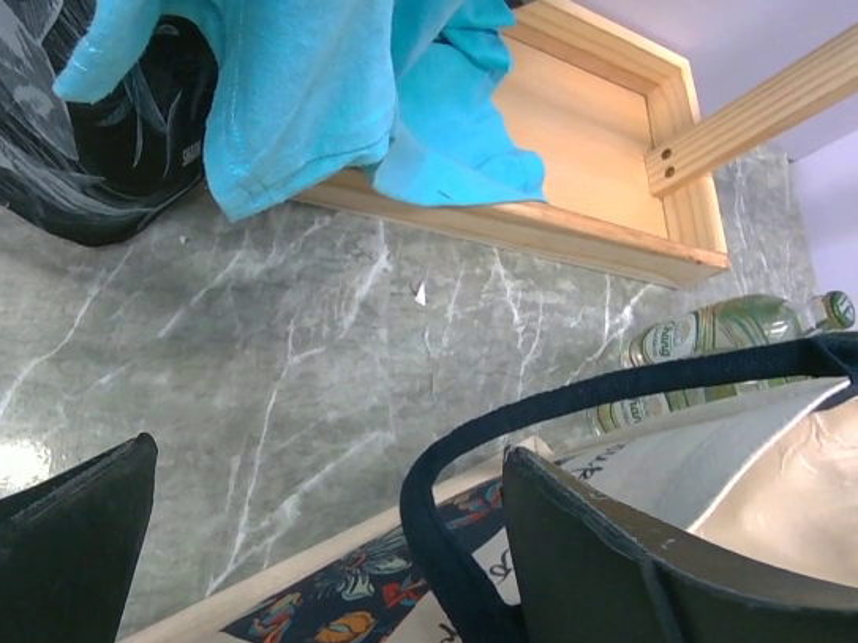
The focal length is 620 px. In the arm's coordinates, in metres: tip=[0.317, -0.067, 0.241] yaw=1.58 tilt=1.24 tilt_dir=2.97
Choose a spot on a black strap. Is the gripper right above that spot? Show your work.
Black strap: pixel (490, 624)
Spot straight below the gripper: (148, 523)
Gap right in the picture ≈ 0.034 m
Gap up in the picture ≈ -0.037 m
Picture right, in the arm's axes = (cos(yaw), sin(yaw)) = (cos(1.58), sin(1.58)) = (-0.009, 1.000)
Picture up, in the arm's axes = (-sin(yaw), cos(yaw)) = (-1.000, -0.009)
Move = gap right × picture right + gap up × picture up = 0.034 × (-0.009, 1.000) + (-0.037) × (-1.000, -0.009) = (0.037, 0.034) m
Target = tip + move = (0.317, -0.067) + (0.037, 0.034) = (0.354, -0.033) m
Distance to move = √(0.037² + 0.034²) = 0.050 m
Lined up (within 0.02 m)? 0.050 ≥ 0.02, so no
